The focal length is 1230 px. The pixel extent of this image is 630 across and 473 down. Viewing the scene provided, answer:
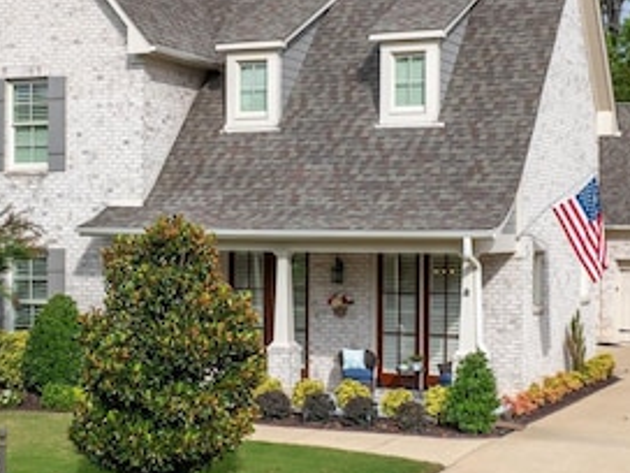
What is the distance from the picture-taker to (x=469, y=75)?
783 inches

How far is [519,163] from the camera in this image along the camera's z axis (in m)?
18.0

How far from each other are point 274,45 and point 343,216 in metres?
3.79

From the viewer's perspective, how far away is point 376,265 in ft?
64.0

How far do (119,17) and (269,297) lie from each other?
5.26 m

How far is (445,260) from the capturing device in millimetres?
19271

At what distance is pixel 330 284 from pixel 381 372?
5.37 ft

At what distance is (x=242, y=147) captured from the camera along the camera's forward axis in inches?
815

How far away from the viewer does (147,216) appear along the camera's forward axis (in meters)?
19.8

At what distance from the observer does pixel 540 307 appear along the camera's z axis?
2022 cm

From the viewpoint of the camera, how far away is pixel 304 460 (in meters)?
14.6

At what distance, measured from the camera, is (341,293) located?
1975 cm

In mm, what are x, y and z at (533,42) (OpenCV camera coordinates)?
(3517, -3106, 19751)

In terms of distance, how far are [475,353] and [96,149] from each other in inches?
299

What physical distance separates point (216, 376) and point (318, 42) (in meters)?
11.1

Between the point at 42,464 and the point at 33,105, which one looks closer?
the point at 42,464

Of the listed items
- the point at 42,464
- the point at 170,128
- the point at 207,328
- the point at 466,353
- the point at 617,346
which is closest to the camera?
the point at 207,328

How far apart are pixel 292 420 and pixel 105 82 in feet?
22.1

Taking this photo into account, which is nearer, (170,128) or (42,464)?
(42,464)

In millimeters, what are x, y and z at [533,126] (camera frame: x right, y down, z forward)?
(3331, -1673, 18682)

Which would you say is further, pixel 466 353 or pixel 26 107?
pixel 26 107

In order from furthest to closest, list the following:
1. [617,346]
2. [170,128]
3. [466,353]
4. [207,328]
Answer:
[617,346] > [170,128] > [466,353] > [207,328]

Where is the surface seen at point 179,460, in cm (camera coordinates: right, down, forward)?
(-127, 209, 1147)
